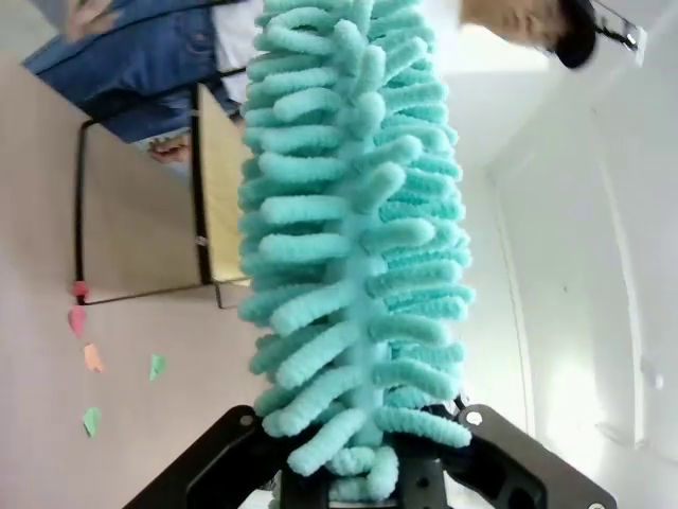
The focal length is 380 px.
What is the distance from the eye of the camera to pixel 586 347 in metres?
2.18

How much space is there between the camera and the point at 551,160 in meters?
2.38

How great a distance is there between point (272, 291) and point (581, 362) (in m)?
2.83

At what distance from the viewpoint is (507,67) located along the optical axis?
176.0 cm

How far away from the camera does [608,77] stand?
5.251 ft

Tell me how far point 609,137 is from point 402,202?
2.34 m

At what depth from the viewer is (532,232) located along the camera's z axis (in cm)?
277.8

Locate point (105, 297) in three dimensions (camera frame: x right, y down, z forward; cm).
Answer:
(-26.4, 4.2, 37.6)

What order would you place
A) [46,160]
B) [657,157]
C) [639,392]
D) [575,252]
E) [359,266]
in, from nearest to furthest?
[359,266] < [46,160] < [657,157] < [639,392] < [575,252]

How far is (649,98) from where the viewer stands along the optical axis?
53.32 inches

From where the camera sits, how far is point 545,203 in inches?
100.52

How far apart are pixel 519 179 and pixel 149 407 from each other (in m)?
3.08

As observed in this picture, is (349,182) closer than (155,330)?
Yes

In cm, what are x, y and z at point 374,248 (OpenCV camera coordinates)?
(0.9, -0.3, 9.4)

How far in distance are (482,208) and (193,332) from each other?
3148 millimetres

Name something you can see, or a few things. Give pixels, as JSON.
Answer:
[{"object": "fluffy teal duster", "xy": [356, 212]}]

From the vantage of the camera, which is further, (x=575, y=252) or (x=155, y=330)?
(x=575, y=252)

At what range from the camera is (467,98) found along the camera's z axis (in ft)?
7.28
